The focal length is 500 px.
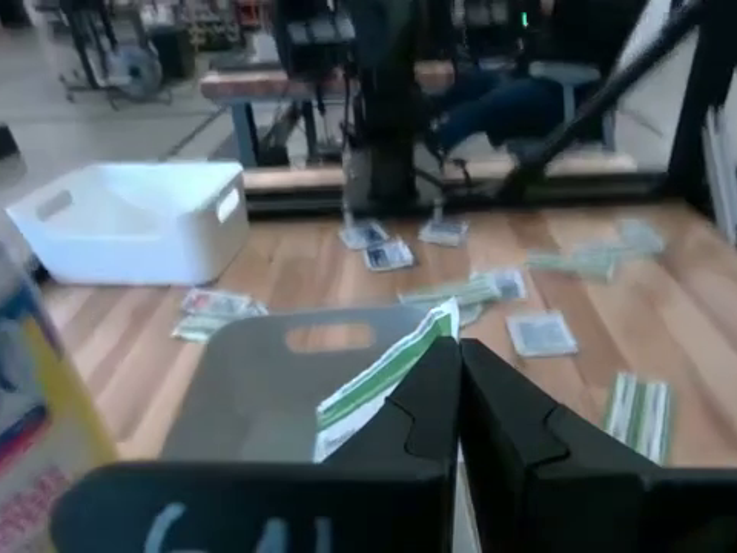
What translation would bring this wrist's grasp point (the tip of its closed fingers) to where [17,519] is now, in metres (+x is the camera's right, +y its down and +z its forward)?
(-0.165, 0.080, 0.110)

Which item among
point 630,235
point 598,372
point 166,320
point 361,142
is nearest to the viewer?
point 598,372

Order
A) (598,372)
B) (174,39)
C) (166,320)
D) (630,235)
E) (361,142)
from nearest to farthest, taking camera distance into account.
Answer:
(598,372)
(166,320)
(630,235)
(361,142)
(174,39)

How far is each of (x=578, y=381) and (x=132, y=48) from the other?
474.2cm

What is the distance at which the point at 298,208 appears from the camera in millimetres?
624

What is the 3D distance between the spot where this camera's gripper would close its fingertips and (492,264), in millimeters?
398

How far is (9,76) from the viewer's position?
4.84 m

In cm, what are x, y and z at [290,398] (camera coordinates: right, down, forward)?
(-4.9, 7.9, 33.0)

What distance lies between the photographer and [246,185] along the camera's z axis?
688 millimetres

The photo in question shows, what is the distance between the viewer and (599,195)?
1.907 ft

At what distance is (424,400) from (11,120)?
16.338 ft

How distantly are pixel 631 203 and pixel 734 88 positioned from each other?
163 mm

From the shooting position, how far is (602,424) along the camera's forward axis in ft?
1.01

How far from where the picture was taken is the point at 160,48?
415.8cm

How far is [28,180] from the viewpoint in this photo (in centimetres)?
323.4

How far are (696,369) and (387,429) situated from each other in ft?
1.20

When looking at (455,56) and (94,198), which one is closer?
(455,56)

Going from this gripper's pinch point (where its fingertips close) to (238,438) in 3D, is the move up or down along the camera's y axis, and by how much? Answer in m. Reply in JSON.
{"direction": "down", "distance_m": 0.082}

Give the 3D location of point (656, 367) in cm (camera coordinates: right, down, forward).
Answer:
(21.2, 6.8, 34.5)

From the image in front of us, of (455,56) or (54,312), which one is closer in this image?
(455,56)

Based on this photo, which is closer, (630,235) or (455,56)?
(455,56)

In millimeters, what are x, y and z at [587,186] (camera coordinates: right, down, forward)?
(271, -111, 591)

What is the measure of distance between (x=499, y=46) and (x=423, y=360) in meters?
0.39

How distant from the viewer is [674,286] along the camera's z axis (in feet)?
1.40

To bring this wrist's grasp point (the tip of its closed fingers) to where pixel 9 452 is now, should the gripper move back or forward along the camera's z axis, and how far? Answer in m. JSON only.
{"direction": "forward", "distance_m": 0.102}

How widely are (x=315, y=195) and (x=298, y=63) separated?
248mm

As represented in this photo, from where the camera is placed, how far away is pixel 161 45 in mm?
4144
